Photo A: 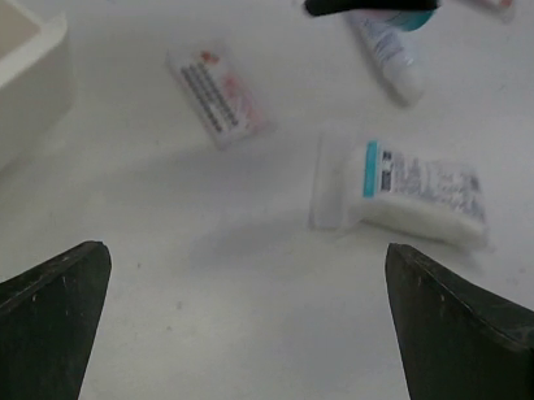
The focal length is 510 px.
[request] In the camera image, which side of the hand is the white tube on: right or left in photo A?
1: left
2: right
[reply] 2
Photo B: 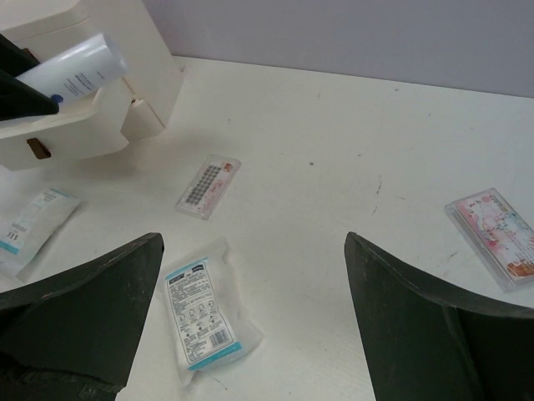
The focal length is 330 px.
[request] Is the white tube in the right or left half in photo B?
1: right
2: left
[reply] 2
